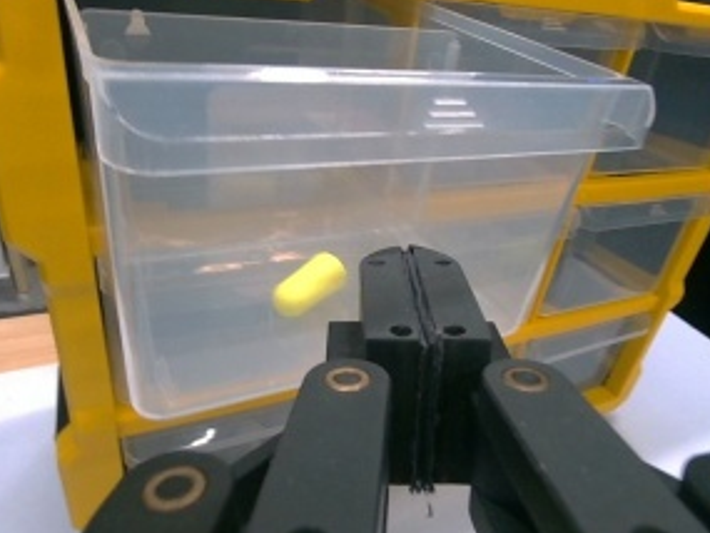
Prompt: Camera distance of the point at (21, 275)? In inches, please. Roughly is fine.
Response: 54 in

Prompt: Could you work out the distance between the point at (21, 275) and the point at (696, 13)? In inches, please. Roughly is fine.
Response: 60 in

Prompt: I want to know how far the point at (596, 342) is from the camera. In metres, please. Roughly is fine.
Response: 0.37 m

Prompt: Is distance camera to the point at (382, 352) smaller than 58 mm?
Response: No

